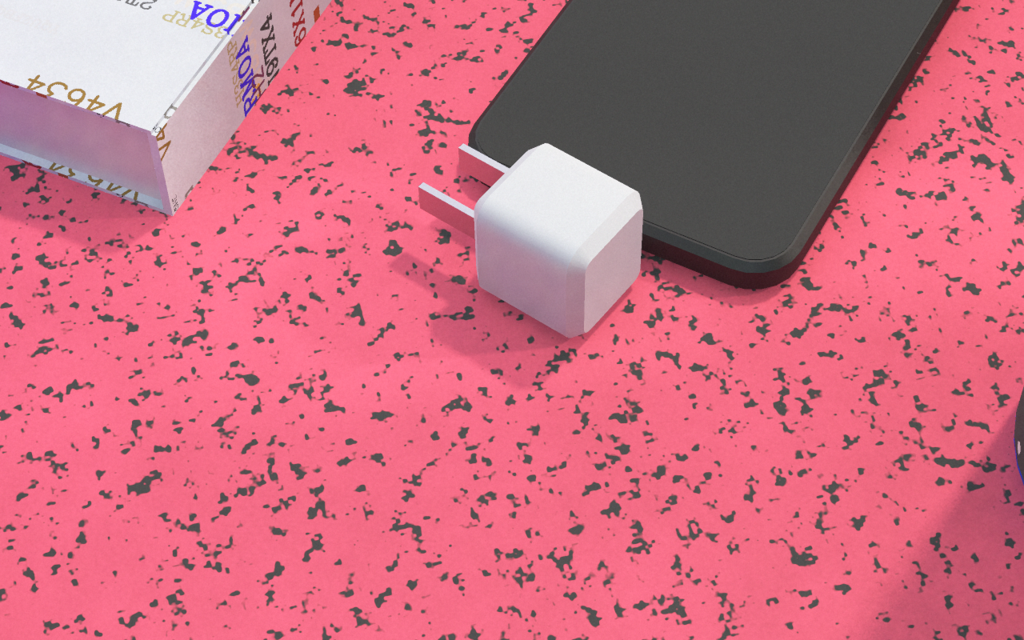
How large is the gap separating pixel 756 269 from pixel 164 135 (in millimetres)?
118

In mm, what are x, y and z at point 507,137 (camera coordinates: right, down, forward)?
(-1, -37, 430)

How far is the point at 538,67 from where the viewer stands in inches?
17.40

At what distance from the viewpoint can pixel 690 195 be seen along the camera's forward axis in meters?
0.42

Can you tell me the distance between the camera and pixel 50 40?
42.6 cm

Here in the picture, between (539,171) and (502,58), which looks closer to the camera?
(539,171)

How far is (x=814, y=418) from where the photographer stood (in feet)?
1.30

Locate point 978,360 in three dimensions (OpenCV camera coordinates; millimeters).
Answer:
(89, 8, 403)

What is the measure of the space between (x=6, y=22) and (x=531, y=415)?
13.5 centimetres

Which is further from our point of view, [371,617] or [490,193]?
[490,193]

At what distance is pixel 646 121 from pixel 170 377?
109 millimetres

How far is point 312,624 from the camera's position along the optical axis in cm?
37.0

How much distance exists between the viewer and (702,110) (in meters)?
0.43

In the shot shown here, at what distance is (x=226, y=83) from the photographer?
1.416 ft

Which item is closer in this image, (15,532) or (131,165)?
(15,532)

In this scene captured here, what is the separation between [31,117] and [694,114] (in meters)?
0.13

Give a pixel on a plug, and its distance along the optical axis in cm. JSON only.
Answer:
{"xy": [548, 234], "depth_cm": 39.1}

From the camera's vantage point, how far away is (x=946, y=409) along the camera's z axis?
1.301 ft
